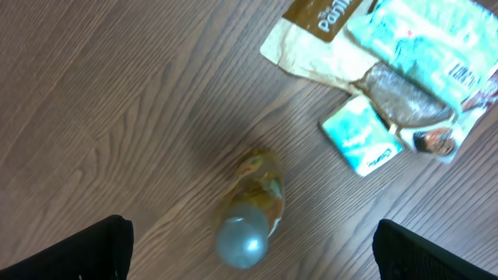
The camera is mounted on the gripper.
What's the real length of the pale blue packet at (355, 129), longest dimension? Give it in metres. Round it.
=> Roughly 0.07 metres.
